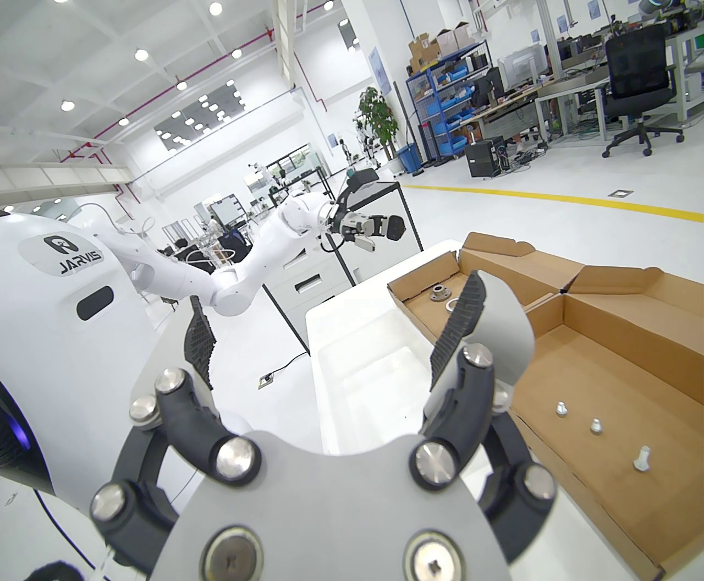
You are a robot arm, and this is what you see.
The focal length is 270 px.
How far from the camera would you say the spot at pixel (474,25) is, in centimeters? 444.8
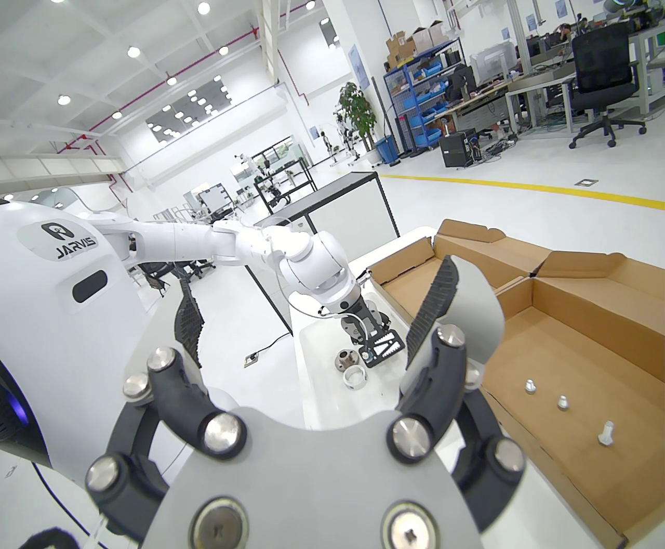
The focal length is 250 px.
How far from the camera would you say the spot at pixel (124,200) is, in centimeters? 631.1
